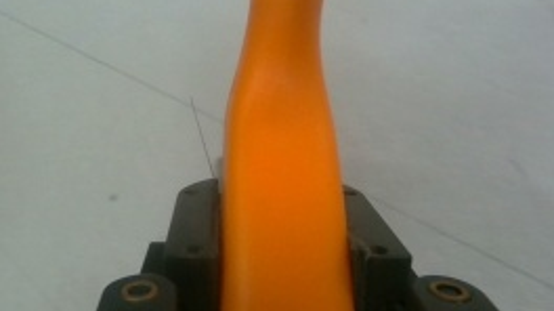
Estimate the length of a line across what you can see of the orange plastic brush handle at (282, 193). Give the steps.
Real size: about 2.3 cm
Edge pixels: (223, 193), (341, 193)
Size in the image = 341 - 223 = 118 px
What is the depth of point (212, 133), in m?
0.175
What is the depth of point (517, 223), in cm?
12.4
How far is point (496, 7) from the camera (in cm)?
15.4
